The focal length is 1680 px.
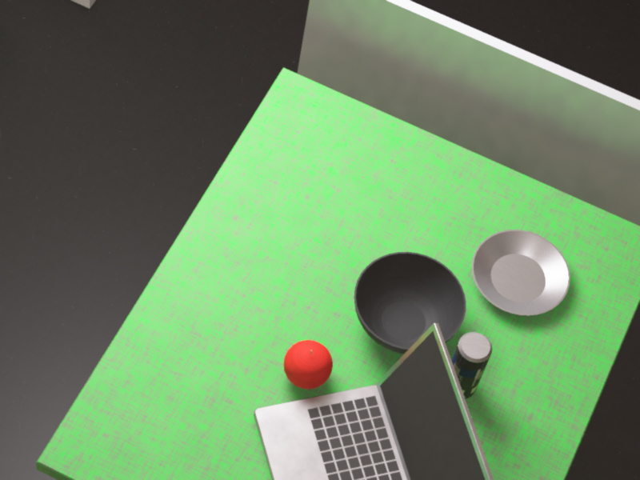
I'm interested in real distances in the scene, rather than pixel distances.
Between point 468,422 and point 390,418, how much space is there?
8.03 inches

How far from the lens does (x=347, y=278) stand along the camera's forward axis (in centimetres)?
277.6

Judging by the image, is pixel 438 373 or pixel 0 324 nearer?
pixel 438 373

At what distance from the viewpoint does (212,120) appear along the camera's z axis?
4.033m

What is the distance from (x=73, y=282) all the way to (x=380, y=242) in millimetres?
1143

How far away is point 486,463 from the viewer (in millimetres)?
2422

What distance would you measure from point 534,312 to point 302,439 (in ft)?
1.485

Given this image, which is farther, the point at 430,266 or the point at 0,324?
the point at 0,324

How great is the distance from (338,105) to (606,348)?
2.084 ft

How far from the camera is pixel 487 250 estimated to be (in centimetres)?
281.8

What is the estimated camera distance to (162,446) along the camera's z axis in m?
2.578

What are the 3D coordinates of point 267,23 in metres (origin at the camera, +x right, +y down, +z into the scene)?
(-0.131, -0.541, 4.210)

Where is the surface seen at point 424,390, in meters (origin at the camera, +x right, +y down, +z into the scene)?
(0.158, 0.228, 2.550)

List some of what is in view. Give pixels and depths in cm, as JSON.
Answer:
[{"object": "bowl", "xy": [408, 299], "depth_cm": 276.1}]

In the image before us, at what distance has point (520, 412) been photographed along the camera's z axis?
268.1cm

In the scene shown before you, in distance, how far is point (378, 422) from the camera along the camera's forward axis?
2.628 meters

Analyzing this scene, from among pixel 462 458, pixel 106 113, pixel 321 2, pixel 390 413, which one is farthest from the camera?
pixel 106 113

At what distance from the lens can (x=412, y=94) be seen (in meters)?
3.087
